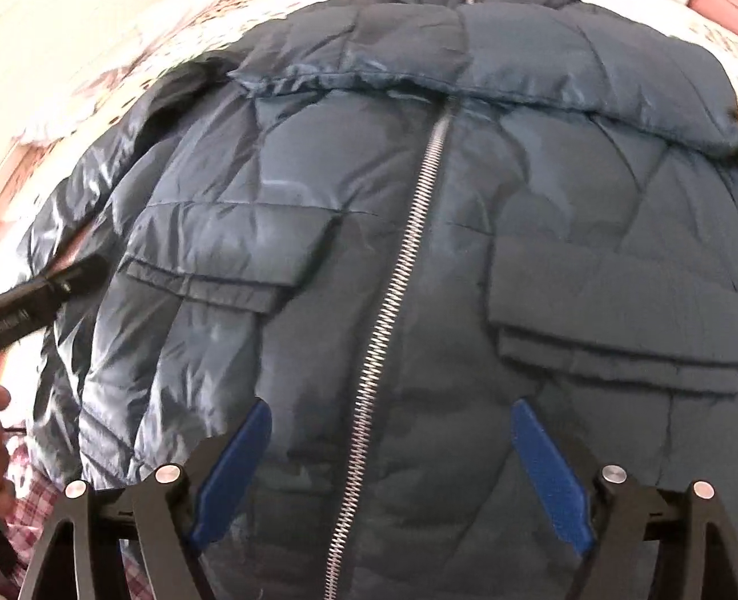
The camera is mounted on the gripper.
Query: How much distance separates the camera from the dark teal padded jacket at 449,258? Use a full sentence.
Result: Relative to the camera, the dark teal padded jacket at 449,258 sits at a depth of 0.143 meters.
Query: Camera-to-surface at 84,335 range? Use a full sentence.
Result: The z-distance from the camera to the surface at 84,335 is 0.184 meters.
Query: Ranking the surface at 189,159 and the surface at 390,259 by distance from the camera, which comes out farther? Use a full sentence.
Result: Of the surface at 189,159 and the surface at 390,259, the one with the larger depth is the surface at 189,159.
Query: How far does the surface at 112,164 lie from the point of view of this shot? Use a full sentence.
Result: The camera is separated from the surface at 112,164 by 0.260 meters.
